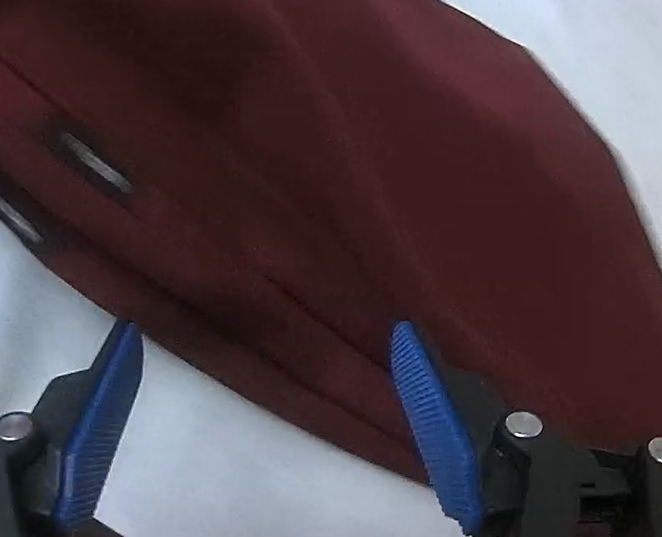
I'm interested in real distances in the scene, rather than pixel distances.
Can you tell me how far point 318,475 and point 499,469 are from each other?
0.404 feet

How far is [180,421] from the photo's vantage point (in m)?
0.166

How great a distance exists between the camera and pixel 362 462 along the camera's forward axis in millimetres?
197

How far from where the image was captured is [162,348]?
0.550 feet

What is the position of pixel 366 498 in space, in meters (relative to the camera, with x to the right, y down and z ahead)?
(0.016, 0.094, 0.196)

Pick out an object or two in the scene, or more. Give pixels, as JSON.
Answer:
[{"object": "maroon pants", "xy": [268, 93]}]

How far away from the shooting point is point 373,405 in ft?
0.622

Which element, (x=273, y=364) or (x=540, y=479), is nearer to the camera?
(x=540, y=479)

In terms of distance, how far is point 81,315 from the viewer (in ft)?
0.508

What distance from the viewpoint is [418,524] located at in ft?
0.672

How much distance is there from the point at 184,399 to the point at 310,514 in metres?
0.067

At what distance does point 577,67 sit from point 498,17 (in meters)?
0.084

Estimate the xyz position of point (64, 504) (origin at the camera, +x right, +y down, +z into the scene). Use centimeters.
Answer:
(-3.7, 3.6, 6.2)

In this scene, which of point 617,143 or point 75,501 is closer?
point 75,501

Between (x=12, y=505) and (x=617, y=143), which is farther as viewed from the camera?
(x=617, y=143)

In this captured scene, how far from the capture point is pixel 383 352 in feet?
0.613

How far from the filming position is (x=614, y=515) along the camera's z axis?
2.90 inches
